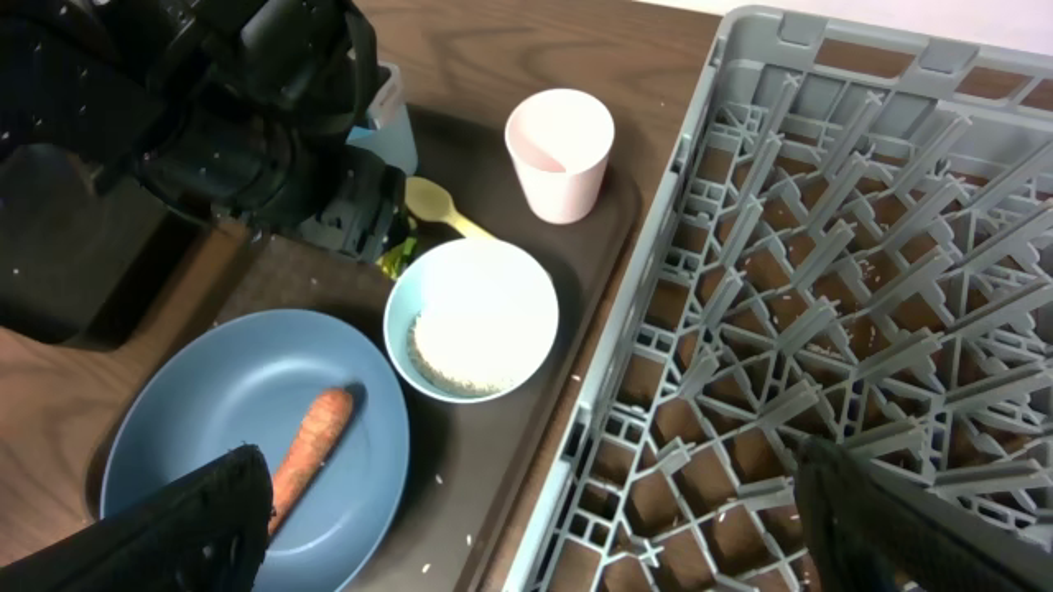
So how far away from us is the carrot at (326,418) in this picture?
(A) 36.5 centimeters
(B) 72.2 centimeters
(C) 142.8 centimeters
A

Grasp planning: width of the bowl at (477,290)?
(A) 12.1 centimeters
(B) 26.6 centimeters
A

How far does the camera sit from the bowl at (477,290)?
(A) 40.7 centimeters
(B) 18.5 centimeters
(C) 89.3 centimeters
A

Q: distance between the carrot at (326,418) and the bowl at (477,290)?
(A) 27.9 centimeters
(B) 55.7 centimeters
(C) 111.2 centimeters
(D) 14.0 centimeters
D

